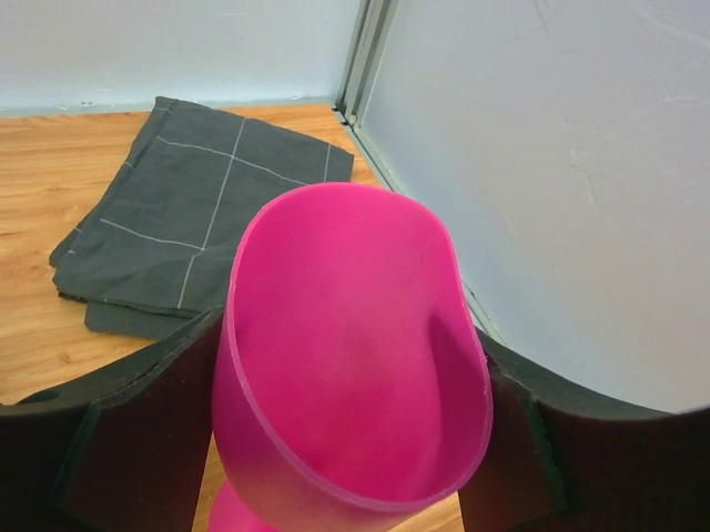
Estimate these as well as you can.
* **camera-to-spot at pixel column 132, row 126 distance:** 423 millimeters
* **d(the spot at pixel column 239, row 213, the spot at pixel column 304, row 501):** 292 millimeters
* **less depth (the spot at pixel column 239, row 213 vs the spot at pixel column 492, row 316):** the spot at pixel column 239, row 213
* **the spot at pixel column 132, row 126 / the spot at pixel column 424, row 160 distance:** 306 millimeters
* **camera-to-spot at pixel column 424, row 160 distance:** 487 millimeters
* **lens-to-spot at pixel column 337, row 111 distance:** 559 millimeters
* **est. distance the spot at pixel column 242, row 144 to the spot at pixel column 492, row 316:** 295 millimeters
* **the spot at pixel column 242, row 144 z distance from camera:** 391 millimeters
